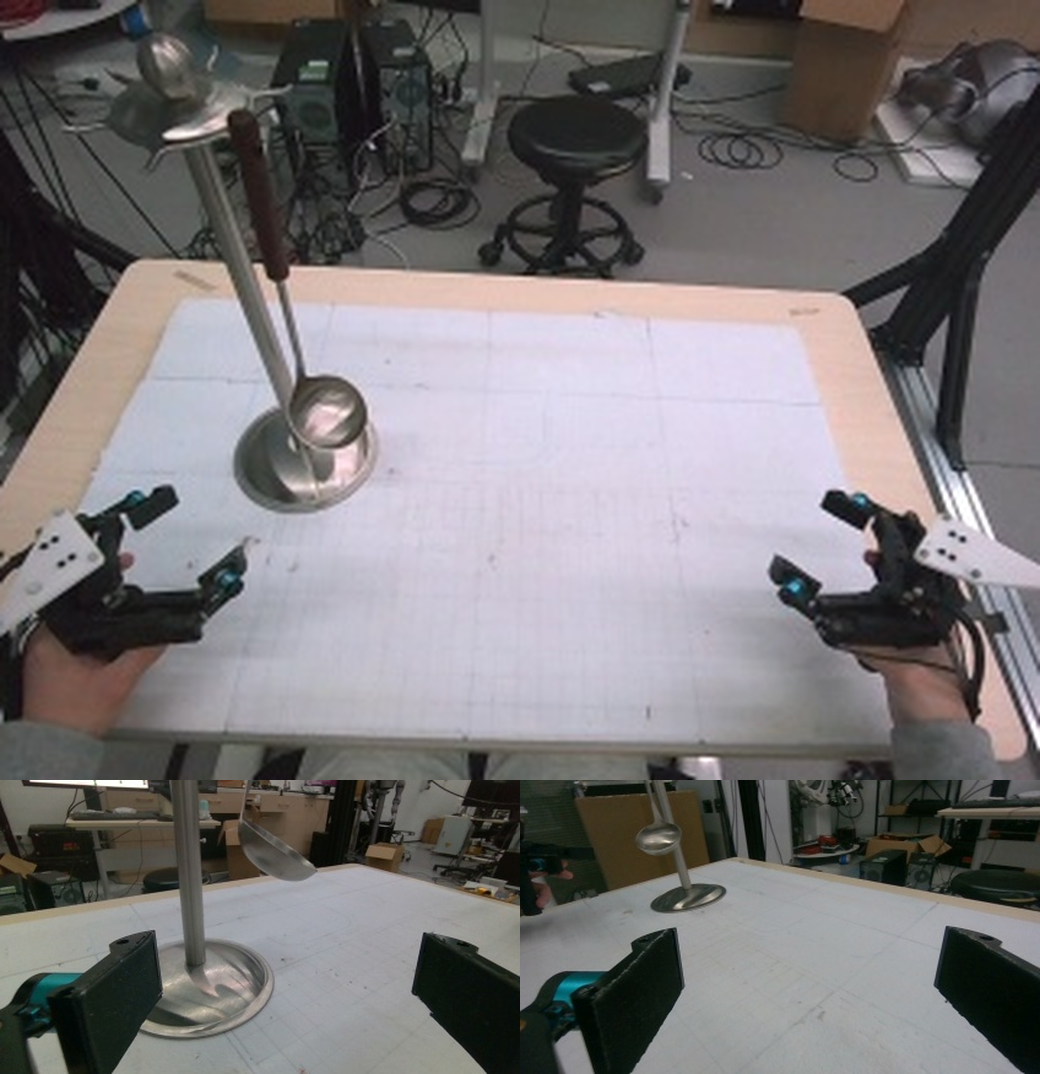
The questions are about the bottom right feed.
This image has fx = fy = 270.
**Estimate the camera's range to the stand at (687, 897). Use centimetres.**
roughly 51 centimeters

**Find the depth of the spot at pixel (811, 864). Use centimetres.**
roughly 307 centimeters

**Find the distance between the spot at pixel (641, 977) and the camera. Use centimetres.**
roughly 7 centimeters

